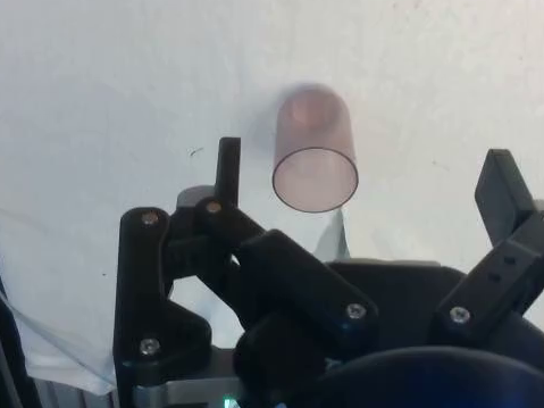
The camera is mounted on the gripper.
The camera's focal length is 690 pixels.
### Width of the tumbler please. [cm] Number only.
6.2

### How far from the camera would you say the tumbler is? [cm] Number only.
53.7

